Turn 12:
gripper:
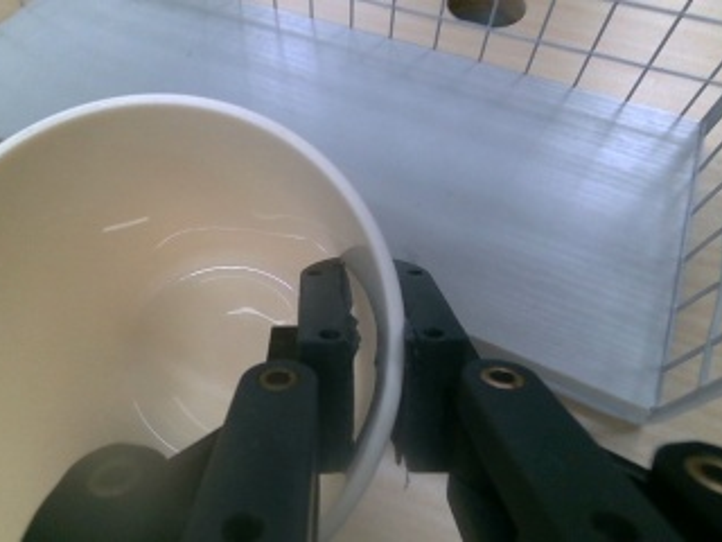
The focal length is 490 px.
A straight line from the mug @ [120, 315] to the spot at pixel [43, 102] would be 17 cm long.
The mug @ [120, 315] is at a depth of 16 cm.
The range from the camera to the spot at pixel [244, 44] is 28 cm.
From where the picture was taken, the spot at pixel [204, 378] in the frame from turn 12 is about 16 cm away.
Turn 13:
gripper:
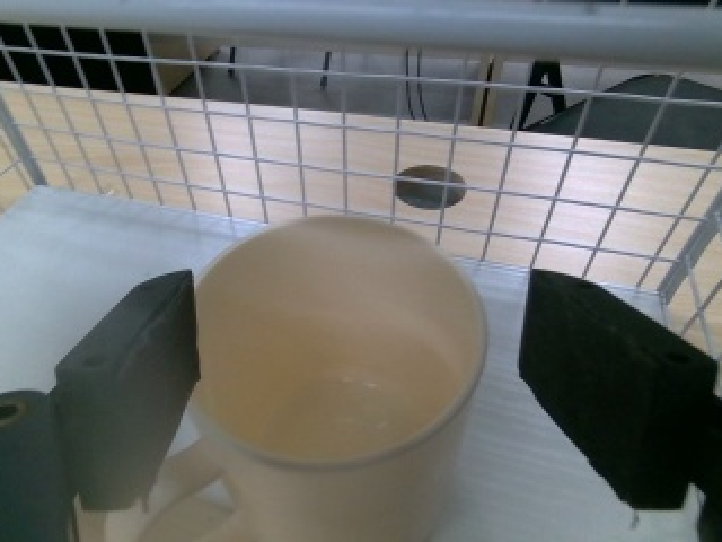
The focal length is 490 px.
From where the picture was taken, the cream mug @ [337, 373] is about 21 cm away.
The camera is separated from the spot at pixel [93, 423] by 6 cm.
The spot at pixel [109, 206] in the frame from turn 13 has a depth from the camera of 31 cm.
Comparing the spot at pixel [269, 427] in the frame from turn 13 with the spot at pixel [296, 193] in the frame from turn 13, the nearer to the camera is the spot at pixel [269, 427] in the frame from turn 13.
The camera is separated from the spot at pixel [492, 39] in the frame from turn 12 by 30 cm.
